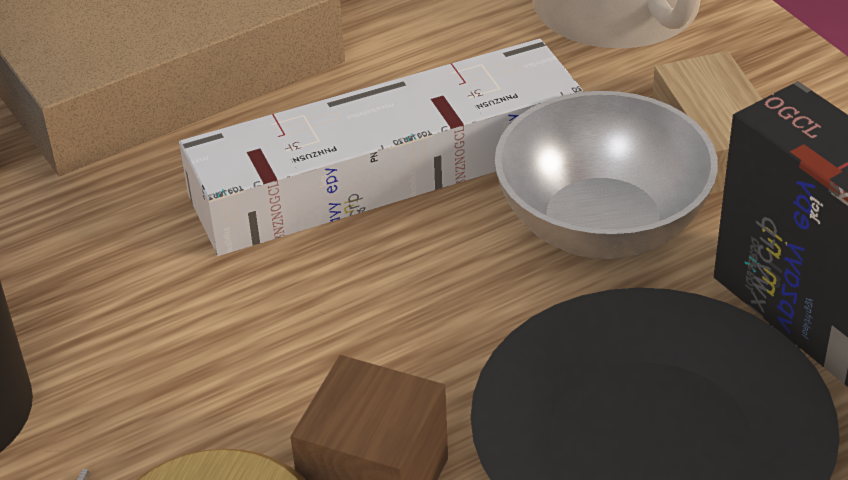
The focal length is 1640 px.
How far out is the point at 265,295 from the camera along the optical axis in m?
0.738

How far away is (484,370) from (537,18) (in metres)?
0.276

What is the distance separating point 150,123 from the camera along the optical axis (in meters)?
0.815

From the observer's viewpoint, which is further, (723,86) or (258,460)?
(723,86)

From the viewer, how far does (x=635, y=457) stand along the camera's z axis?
0.657m

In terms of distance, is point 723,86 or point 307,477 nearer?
point 307,477

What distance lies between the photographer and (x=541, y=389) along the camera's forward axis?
67.9cm

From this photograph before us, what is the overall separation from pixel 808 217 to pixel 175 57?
0.321 metres

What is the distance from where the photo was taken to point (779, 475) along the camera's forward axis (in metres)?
0.639

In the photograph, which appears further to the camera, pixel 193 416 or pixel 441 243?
pixel 441 243

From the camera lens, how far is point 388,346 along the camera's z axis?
712 millimetres

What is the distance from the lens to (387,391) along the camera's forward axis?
2.076 ft

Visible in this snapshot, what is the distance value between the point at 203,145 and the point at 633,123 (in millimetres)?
203

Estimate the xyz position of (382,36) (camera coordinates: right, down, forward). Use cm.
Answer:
(-2.2, -10.9, 88.1)

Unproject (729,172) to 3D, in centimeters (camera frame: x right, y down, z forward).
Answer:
(12.9, -2.9, 69.1)

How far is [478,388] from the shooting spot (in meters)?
0.670

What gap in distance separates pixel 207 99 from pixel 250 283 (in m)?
0.127
